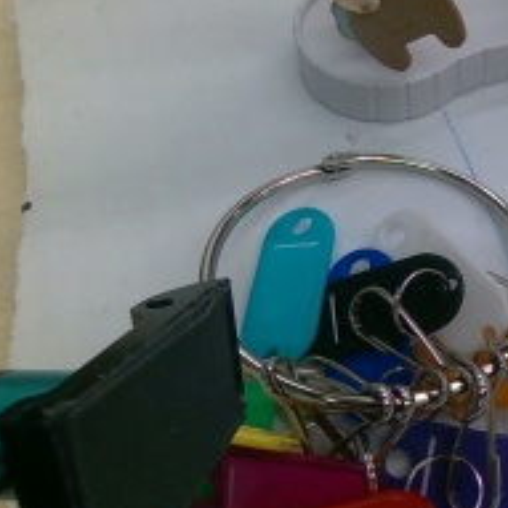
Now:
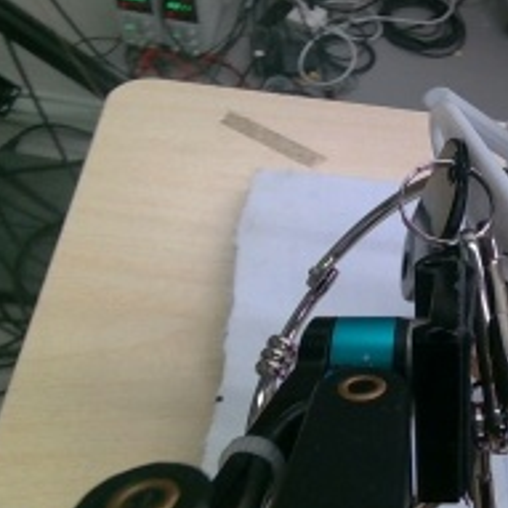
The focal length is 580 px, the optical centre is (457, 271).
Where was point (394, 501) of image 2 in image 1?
on the gripper
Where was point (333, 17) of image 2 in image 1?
out of view
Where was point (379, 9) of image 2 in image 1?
out of view
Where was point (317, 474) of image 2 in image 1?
on the gripper
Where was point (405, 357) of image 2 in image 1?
on the gripper
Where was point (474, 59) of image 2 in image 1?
out of view
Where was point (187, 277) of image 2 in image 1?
out of view
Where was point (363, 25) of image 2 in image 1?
out of view
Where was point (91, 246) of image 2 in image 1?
out of view
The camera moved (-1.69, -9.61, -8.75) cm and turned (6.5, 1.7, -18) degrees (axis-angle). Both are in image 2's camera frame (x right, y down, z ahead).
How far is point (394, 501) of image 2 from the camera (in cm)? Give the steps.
Same point in image 1: it moves with the camera, so can't triangulate
Depth ≈ 5.3 cm
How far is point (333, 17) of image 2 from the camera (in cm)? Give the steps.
Same point in image 1: out of view, so can't triangulate
Depth ≈ 134.0 cm
